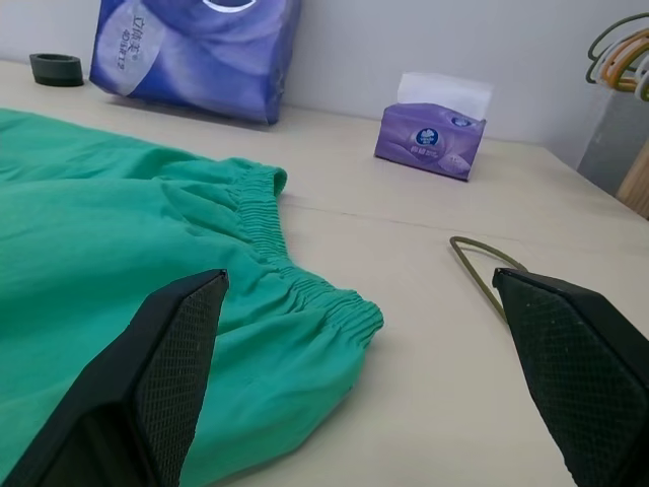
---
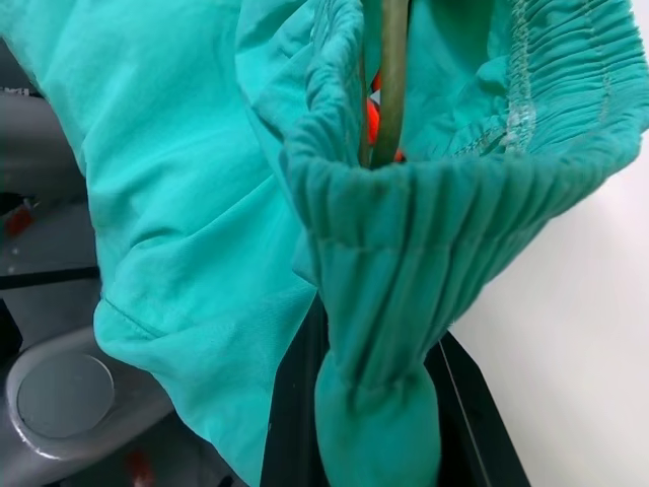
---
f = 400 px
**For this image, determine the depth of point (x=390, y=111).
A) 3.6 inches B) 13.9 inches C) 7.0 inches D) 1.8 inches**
A) 3.6 inches

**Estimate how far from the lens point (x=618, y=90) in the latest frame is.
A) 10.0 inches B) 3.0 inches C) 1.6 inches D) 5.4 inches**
B) 3.0 inches

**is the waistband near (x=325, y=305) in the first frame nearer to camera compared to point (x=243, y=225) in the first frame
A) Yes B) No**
A) Yes

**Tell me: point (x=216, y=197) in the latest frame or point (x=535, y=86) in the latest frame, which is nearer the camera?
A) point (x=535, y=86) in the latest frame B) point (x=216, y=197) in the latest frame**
A) point (x=535, y=86) in the latest frame

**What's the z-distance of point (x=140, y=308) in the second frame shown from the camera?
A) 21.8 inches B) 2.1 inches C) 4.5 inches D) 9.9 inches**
C) 4.5 inches

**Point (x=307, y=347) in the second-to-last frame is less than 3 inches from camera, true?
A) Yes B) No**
B) No

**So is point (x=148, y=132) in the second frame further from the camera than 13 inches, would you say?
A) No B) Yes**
A) No

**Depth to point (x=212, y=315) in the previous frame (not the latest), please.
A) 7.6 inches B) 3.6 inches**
B) 3.6 inches

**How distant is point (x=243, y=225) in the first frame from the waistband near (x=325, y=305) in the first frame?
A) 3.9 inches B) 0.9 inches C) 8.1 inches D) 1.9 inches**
A) 3.9 inches

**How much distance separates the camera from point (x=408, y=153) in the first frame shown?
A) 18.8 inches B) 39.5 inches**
A) 18.8 inches

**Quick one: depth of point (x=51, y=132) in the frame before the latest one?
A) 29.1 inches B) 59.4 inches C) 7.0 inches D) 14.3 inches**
D) 14.3 inches

